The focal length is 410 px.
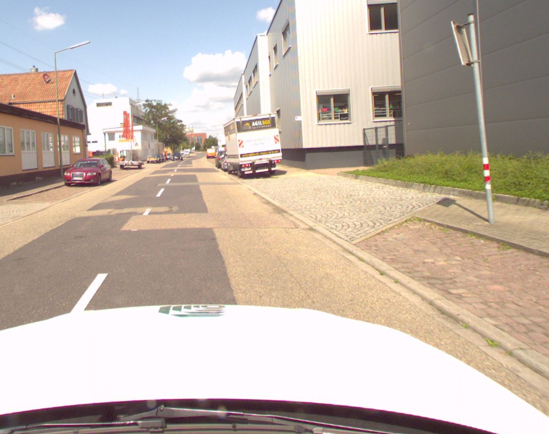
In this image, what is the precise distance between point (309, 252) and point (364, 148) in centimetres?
1844

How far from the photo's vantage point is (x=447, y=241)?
703 cm

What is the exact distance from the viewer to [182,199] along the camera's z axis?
12.6 m

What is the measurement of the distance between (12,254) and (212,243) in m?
3.25

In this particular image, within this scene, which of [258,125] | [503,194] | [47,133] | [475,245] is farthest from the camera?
[47,133]

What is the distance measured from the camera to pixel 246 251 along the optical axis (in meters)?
6.31

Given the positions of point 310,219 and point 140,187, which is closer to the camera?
point 310,219

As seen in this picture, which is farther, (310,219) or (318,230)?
(310,219)

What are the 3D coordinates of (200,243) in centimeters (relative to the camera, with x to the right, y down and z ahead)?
(-124, 43, 664)

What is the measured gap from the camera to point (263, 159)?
2151 centimetres

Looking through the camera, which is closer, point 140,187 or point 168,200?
point 168,200

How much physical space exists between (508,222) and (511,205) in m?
1.76

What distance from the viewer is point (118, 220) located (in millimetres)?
9066

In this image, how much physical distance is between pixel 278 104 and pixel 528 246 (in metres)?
25.5

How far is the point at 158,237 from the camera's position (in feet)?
23.5

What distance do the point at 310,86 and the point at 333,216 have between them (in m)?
15.3

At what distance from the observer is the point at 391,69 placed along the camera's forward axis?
23.4 meters

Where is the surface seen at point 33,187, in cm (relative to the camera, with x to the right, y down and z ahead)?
(-1174, -124, 1800)

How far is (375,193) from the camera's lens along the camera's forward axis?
1263 centimetres

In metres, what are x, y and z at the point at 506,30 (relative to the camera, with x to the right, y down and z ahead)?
(6.24, -5.15, 12.29)

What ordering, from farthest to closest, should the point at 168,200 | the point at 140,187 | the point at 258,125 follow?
the point at 258,125 > the point at 140,187 > the point at 168,200

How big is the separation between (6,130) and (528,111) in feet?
65.4

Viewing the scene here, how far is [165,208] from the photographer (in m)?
10.6
